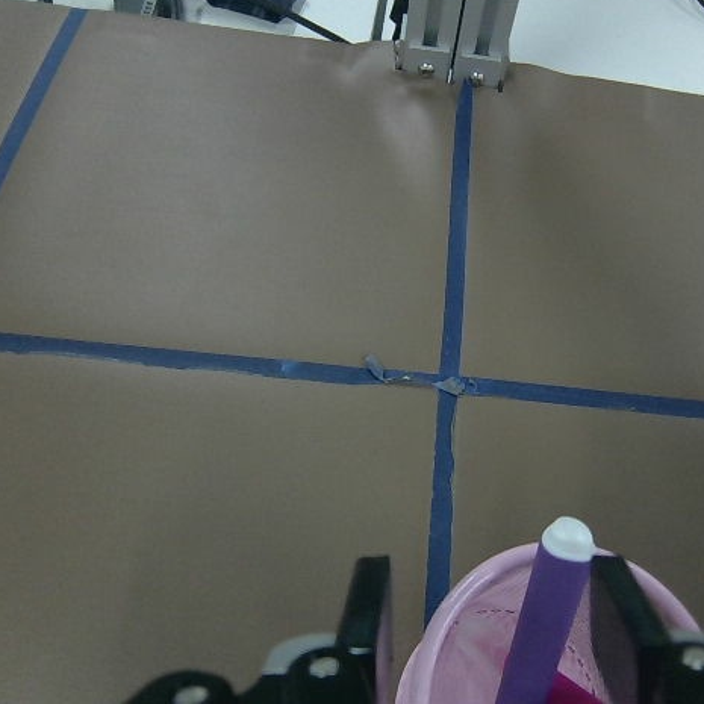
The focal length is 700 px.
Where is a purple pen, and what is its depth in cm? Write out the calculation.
Pixel: (568, 548)
Edges: (521, 606), (572, 621)
Apparent span = sqrt((572 - 521)^2 + (621 - 606)^2) = 53 px
Real span: about 1.5 cm
Depth = focal length * real span / apparent span = 700 * 1.5 / 53 = 19.8 cm
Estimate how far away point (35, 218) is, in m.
0.36
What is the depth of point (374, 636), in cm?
12.2
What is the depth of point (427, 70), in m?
0.44
